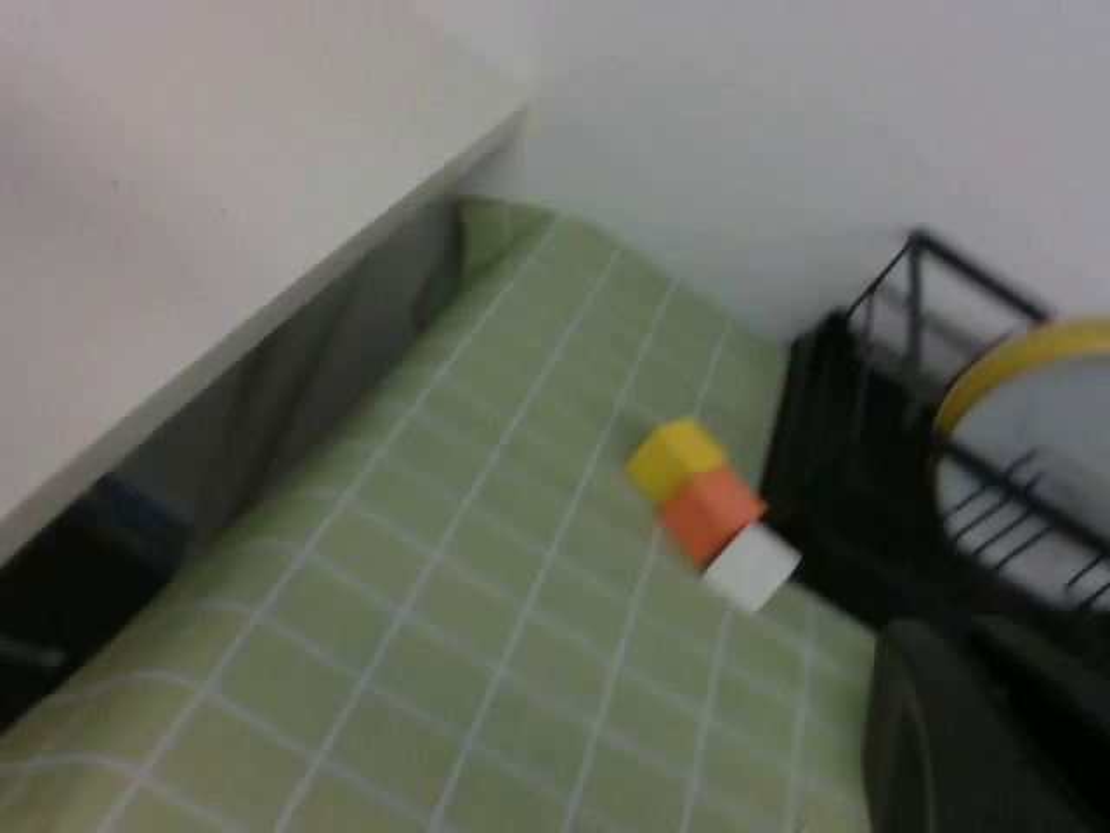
Quick check: width of the white block? 4.1 cm
I'd like to know the distance between the white block at pixel (757,563) and the rack at pixel (857,446). 11.8 cm
